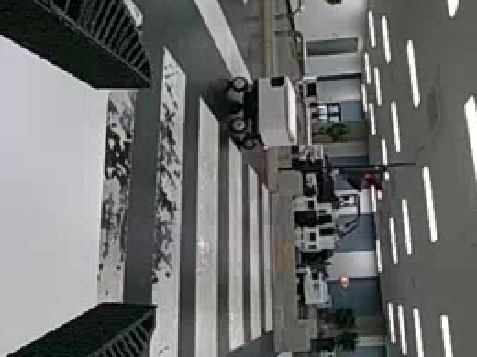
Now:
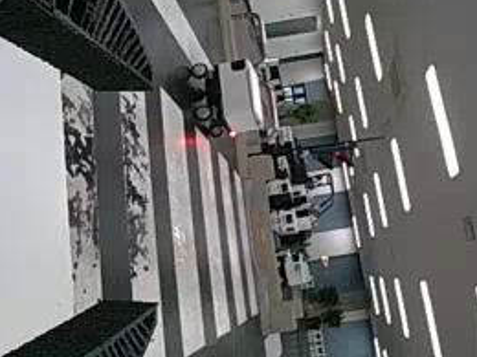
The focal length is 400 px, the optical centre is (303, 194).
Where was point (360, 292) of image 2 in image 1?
[377, 317]
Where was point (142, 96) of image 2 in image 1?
[182, 105]
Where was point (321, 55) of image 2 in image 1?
[360, 77]
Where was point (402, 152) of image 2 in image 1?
[433, 181]
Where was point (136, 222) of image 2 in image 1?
[163, 228]
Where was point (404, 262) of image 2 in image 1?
[426, 293]
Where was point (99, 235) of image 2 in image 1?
[127, 238]
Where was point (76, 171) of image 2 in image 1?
[111, 174]
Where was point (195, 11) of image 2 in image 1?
[240, 27]
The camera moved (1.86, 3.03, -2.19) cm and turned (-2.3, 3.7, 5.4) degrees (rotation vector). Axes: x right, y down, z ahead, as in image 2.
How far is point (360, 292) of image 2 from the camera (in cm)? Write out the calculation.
Same point in image 1: (377, 317)
Lens distortion: small
With the camera's turn undone = (377, 317) rotated by (2.3, -3.7, -5.4) degrees = (360, 292)
Parallax in x = 360 − 360 = 0 px, too small to triangulate
Depth ≈ 1445.7 cm
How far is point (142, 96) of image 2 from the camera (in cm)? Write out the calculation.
Same point in image 1: (182, 105)
Lens distortion: small
With the camera's turn undone = (182, 105) rotated by (2.3, -3.7, -5.4) degrees = (143, 99)
Parallax in y = 99 − 96 = 3 px, too small to triangulate
Depth ≈ 299.8 cm
